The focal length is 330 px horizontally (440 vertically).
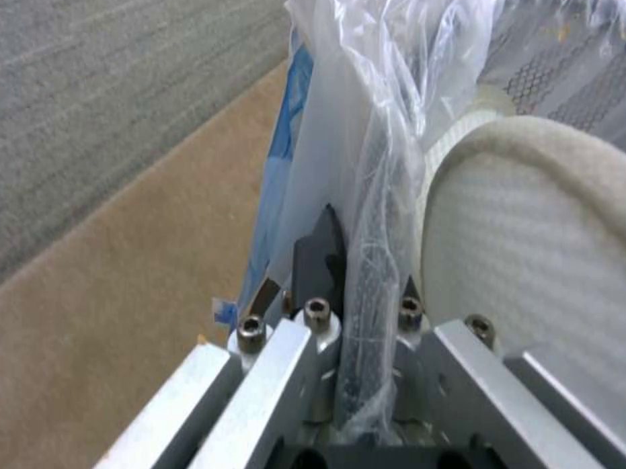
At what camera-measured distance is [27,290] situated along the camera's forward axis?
441mm

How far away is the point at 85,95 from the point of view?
0.593m

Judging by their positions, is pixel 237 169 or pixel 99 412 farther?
pixel 237 169

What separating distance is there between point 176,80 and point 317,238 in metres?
0.683

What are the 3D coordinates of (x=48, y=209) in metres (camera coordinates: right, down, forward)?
(-0.401, -0.028, 0.493)

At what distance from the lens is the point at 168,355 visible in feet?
1.569

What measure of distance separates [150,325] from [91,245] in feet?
0.434

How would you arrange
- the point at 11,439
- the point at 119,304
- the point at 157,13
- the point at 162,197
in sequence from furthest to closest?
the point at 157,13 > the point at 162,197 > the point at 119,304 > the point at 11,439

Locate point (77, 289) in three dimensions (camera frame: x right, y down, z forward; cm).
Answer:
(-33.7, 6.0, 46.6)

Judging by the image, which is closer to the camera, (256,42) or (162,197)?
(162,197)

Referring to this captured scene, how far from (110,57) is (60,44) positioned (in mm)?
81

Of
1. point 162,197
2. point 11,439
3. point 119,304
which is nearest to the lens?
point 11,439

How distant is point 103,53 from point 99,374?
1.563 ft

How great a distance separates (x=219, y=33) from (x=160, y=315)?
55.2cm

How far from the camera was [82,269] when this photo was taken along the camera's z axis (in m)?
0.478

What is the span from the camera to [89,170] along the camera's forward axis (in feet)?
1.780

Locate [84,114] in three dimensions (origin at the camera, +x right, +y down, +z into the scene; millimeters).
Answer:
(-407, -160, 578)

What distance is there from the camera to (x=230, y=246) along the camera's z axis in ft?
1.925

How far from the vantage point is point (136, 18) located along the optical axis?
71.4 centimetres

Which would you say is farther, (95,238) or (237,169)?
(237,169)

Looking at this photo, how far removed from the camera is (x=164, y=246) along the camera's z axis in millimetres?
539

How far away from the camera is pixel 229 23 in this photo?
83.1 centimetres

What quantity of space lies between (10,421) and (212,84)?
55.4 centimetres
